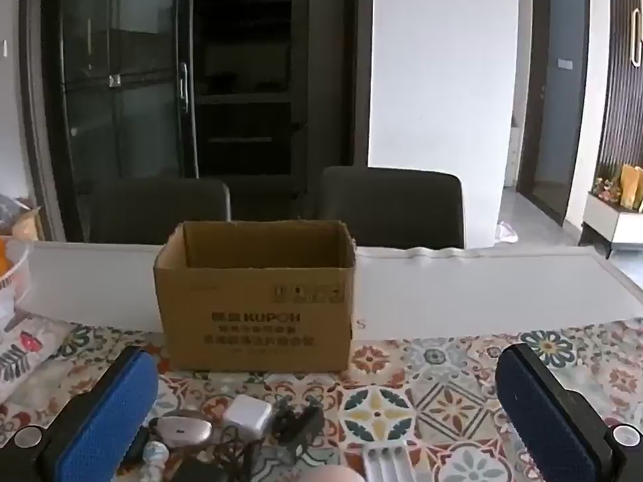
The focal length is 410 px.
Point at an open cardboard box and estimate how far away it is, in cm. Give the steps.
Pixel: (255, 297)
Edge pixels: (156, 297), (353, 297)
Span in pixels = 353 - 156 = 197 px
Real span ≈ 22.6 cm
Depth = focal length × real span / span in pixels = 410 × 22.6 / 197 = 47.0 cm
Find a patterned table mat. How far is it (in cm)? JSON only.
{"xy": [452, 372], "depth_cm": 50.5}
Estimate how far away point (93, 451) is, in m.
0.07
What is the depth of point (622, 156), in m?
2.33
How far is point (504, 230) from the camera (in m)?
2.09
